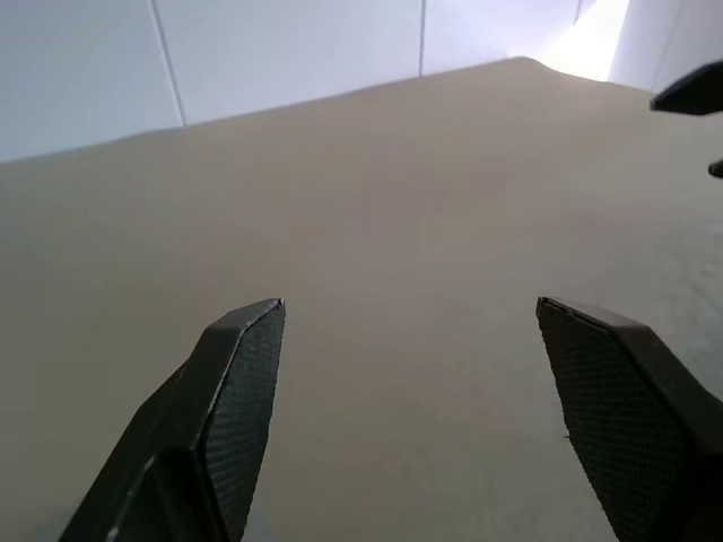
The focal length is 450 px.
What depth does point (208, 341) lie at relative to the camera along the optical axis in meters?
0.07

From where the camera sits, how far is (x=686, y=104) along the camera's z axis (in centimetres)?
24.8

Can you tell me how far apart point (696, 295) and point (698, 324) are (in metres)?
0.03

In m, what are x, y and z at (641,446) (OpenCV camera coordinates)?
(0.042, 0.026, 0.066)

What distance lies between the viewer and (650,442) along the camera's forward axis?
2.52 inches

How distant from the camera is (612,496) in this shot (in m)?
0.07

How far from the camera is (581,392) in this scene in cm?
8.5

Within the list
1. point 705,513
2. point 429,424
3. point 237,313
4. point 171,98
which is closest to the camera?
point 705,513

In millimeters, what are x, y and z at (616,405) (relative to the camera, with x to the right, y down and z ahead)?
(42, 22, 73)

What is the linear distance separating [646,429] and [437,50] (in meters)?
0.83

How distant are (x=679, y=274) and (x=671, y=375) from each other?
10.83 inches

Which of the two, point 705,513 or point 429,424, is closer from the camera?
point 705,513

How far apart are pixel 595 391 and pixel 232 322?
0.221ft

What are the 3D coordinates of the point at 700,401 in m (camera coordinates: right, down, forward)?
(0.048, 0.018, 0.062)

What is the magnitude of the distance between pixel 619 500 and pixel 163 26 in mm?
648

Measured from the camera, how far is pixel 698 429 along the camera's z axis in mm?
58

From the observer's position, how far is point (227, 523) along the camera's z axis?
6.6cm

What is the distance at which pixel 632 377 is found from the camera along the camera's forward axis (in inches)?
2.68

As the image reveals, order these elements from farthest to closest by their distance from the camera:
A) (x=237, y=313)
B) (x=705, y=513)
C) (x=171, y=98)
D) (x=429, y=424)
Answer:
(x=171, y=98) > (x=429, y=424) > (x=237, y=313) > (x=705, y=513)

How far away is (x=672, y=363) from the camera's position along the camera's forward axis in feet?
0.22

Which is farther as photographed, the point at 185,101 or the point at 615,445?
the point at 185,101
